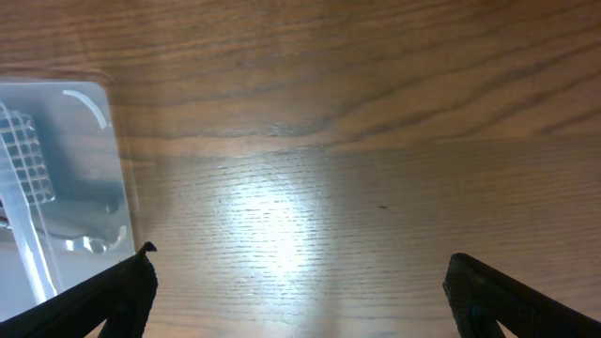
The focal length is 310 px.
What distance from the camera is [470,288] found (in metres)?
0.082

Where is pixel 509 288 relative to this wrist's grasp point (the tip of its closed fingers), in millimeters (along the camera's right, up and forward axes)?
(50, 6, -24)

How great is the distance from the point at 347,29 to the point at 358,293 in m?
0.216

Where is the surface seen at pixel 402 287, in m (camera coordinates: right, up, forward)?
(0.091, -0.104, 0.263)

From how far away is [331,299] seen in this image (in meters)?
0.276

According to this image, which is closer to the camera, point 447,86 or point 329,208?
point 447,86

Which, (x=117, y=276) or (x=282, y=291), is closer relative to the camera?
(x=117, y=276)

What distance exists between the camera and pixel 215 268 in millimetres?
279

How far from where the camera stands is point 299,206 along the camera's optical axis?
0.809 ft

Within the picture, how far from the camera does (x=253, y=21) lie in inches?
7.94

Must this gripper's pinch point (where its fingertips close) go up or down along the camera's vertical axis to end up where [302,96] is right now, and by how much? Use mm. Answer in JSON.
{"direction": "up", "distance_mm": 85}

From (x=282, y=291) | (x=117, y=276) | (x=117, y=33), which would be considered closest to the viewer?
(x=117, y=276)

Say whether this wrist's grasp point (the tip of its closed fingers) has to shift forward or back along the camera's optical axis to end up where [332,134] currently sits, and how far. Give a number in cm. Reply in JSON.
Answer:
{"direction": "forward", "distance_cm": 12.8}

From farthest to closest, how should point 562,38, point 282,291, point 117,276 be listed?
1. point 282,291
2. point 562,38
3. point 117,276

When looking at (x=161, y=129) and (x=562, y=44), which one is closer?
(x=562, y=44)

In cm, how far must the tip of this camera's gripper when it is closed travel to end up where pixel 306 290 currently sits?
19.7

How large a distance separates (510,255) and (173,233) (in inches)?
11.11

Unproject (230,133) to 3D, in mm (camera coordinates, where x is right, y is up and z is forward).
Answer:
(-51, 26, 231)

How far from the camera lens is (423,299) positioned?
0.264m

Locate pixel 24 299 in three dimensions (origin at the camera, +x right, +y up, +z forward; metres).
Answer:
(-0.292, -0.142, 0.324)

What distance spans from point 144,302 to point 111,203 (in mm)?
210

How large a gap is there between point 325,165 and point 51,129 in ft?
0.732

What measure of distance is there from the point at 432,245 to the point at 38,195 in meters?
0.343

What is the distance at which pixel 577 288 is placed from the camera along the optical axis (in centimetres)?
24.3

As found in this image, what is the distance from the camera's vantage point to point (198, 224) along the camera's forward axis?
26.4cm

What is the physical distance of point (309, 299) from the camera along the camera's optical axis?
0.279 m

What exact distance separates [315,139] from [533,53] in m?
0.148
